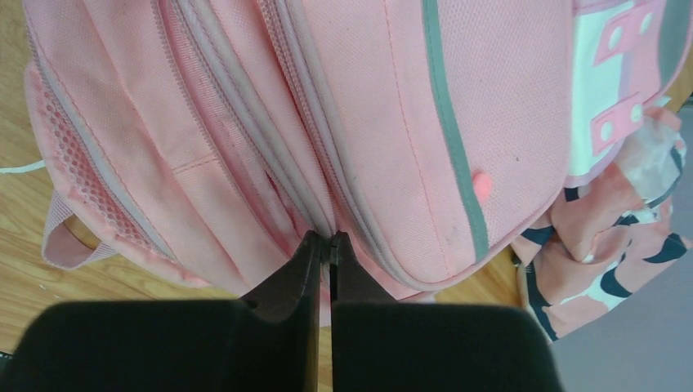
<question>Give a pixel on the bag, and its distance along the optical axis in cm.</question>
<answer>(368,107), 12.5 cm</answer>
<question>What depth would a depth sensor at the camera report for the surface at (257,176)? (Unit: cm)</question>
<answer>14.2 cm.</answer>
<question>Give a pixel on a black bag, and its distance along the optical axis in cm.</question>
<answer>No black bag in view.</answer>
